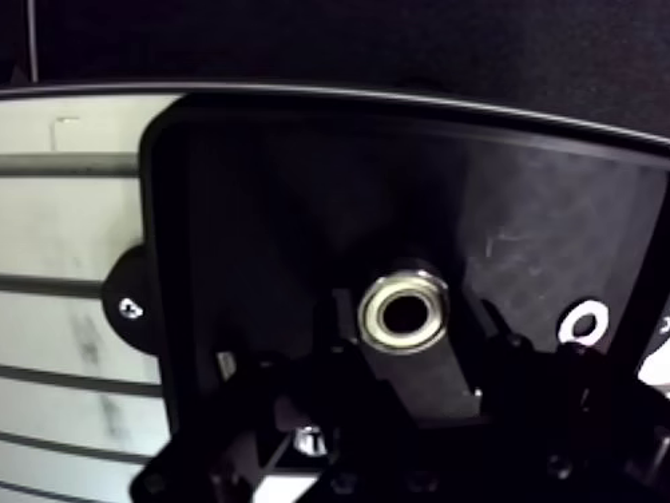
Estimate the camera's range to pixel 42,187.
Its depth is about 161 millimetres.
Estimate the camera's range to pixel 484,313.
Its depth is about 154 millimetres.
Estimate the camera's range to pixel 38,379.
Its depth is about 204 millimetres.
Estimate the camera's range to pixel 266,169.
Its depth is about 159 millimetres.
